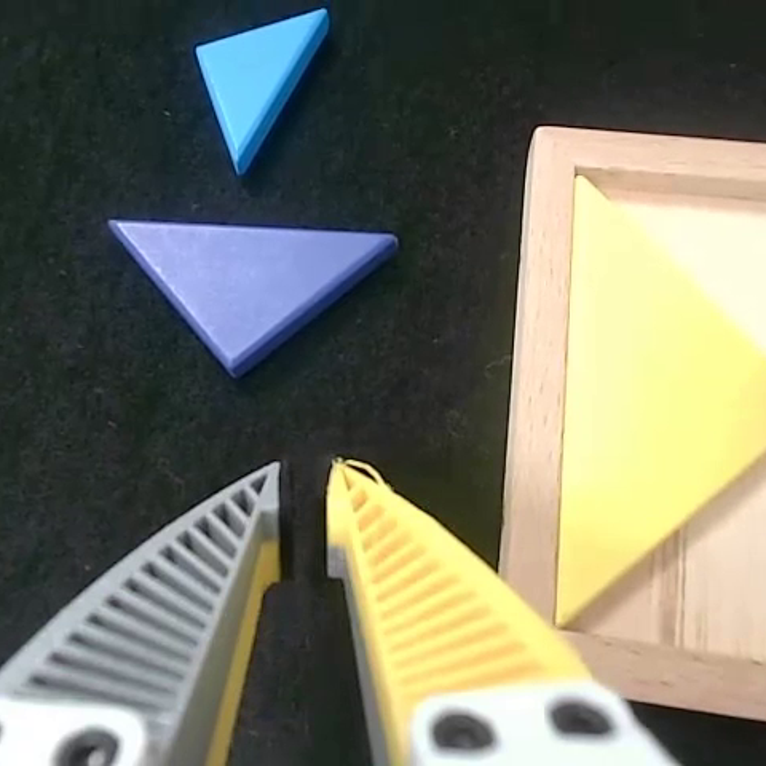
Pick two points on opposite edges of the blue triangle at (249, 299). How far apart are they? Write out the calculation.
Real size ≈ 3.2 cm
Opposite edges: (246, 371), (253, 228)
Apparent size = √((253 − 246)² + (371 − 228)²) = 143 px
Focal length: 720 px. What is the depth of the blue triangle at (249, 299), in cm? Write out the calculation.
Distance from the camera = focal length × real size ÷ apparent size = 720 × 3.2 ÷ 143 = 16.1 cm
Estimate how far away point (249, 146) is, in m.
0.17
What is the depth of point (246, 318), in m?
0.15
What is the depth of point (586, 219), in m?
0.16
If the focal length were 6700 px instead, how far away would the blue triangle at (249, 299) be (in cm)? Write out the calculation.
Distance from the camera = focal length × real size ÷ apparent size = 6700 × 3.2 ÷ 143 = 149.9 cm
